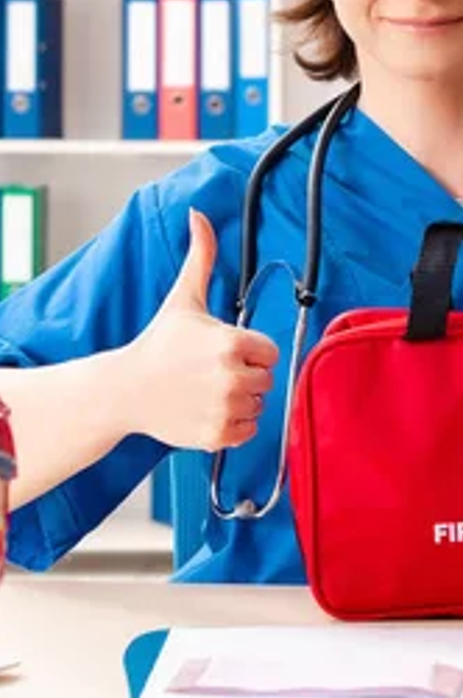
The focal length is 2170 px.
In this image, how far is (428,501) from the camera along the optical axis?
141 cm

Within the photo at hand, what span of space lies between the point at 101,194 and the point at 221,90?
482 mm

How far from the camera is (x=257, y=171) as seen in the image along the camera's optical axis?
166cm

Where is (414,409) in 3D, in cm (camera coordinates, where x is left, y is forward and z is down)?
(-12, 141, 4)

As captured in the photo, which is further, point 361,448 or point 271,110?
point 271,110

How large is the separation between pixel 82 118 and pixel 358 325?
3.34m

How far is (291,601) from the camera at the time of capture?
4.85 ft

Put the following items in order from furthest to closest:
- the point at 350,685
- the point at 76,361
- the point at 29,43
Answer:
the point at 29,43, the point at 76,361, the point at 350,685

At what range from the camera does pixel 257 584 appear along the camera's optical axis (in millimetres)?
1603

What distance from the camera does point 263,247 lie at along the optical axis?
168cm

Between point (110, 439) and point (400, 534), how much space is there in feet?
0.72

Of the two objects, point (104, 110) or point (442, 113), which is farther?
point (104, 110)

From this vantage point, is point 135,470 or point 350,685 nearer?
point 350,685

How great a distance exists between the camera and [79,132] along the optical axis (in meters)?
4.73

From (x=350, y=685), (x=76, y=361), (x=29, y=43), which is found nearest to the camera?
(x=350, y=685)

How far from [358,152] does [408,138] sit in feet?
0.13

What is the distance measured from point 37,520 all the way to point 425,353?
35 cm

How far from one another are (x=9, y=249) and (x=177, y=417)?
3027mm

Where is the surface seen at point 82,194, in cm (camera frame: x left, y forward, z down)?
(33, 475, -34)

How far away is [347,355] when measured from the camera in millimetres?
1412

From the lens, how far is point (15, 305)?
5.51 feet

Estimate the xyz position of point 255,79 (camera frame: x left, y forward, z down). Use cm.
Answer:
(-5, 437, -54)

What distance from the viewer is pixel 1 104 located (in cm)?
445
